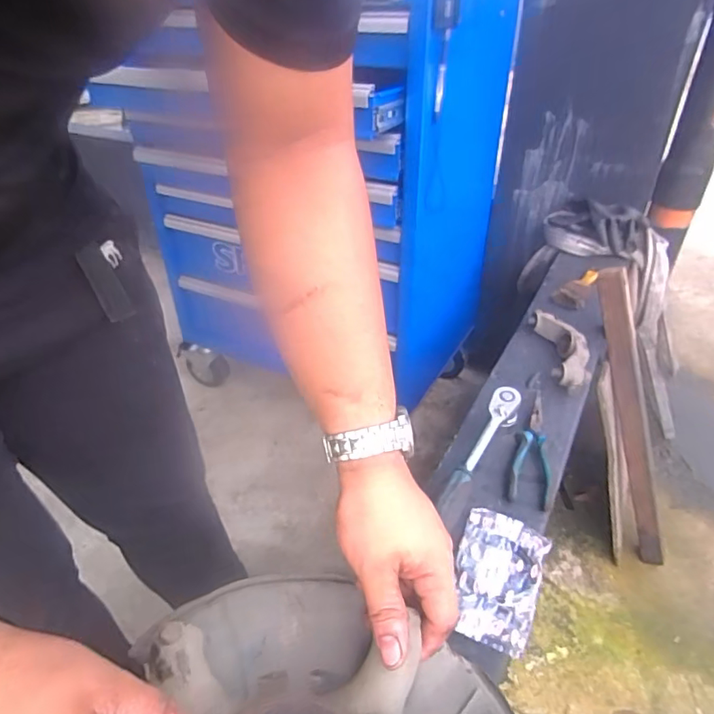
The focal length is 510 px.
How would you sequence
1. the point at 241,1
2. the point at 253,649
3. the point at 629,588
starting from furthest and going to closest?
the point at 629,588 > the point at 253,649 > the point at 241,1

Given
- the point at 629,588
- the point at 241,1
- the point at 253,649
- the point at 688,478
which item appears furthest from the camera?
the point at 688,478

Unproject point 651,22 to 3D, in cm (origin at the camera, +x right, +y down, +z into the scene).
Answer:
(57.9, -65.8, 100.5)

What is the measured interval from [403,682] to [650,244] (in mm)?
1078

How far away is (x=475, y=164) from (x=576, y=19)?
335mm

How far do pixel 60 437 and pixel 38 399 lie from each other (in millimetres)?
54

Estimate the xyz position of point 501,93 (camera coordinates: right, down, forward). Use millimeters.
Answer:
(315, -576, 1117)

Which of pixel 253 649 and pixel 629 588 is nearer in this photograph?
pixel 253 649

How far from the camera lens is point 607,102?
3.527 feet

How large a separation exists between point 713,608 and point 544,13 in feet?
4.065

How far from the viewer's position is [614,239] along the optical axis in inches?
42.55

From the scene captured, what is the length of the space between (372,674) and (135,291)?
0.387m

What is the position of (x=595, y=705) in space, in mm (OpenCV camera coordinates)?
(392, 573, 841)

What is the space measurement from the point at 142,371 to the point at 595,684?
89.2 cm

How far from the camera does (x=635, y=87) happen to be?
104.3 centimetres

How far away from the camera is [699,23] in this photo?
0.954 m

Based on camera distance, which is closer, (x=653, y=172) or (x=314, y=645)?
(x=314, y=645)

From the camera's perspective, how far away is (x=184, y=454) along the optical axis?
0.612 meters

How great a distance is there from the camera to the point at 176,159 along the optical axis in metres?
1.103

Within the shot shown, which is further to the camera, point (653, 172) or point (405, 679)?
point (653, 172)

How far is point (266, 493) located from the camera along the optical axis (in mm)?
1175

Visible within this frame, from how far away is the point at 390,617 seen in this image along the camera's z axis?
1.041 feet

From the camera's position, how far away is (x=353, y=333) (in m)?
0.351
